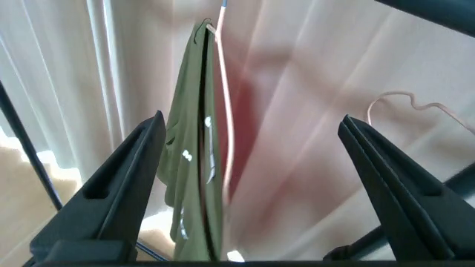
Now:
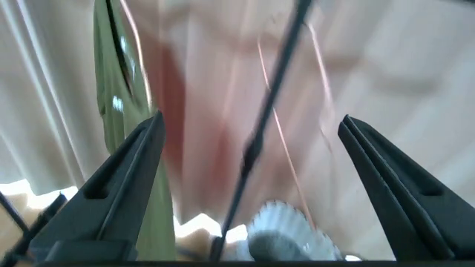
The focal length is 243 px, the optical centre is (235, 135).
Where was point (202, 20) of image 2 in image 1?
[302, 68]
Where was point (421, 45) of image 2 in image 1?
out of view
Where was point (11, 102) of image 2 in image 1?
[79, 108]
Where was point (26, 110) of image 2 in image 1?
[90, 117]
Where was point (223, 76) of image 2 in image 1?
[304, 130]
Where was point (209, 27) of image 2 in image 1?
[307, 78]
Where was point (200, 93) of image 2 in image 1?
[272, 140]
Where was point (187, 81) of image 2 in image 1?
[261, 124]
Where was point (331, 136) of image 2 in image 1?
hidden
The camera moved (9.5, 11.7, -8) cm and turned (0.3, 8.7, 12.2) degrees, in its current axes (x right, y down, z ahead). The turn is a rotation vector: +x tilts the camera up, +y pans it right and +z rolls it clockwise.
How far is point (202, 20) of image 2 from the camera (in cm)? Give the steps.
Match in image 1: (302, 68)
Lens distortion: small
With the camera's turn undone = (302, 68) rotated by (-0.3, -8.7, -12.2) degrees = (249, 63)
Parallax in x = 249 - 202 = 47 px
Pixels from centre = 249 - 235 = 14 px
Depth = (focal length * move right - pixels from centre * move ahead) / parallax = (243 * 9.5 - 14 * (-8)) / 47 = (2308.5 - (-112)) / 47 = 2420.5 / 47 = 51.5 cm
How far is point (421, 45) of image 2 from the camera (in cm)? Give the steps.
Match in image 1: out of view, so can't triangulate
Depth by eye ~ 51.2 cm
